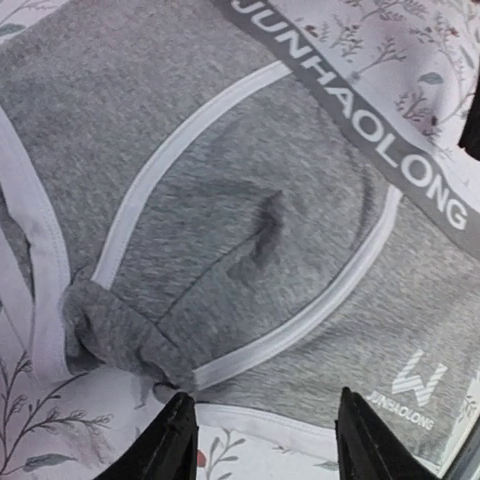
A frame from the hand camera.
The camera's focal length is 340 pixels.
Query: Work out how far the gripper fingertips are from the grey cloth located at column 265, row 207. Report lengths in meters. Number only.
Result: 0.096
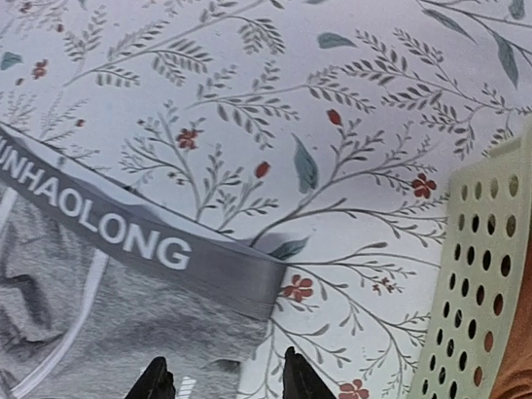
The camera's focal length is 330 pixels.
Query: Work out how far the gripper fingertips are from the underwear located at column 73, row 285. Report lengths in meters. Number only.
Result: 0.152
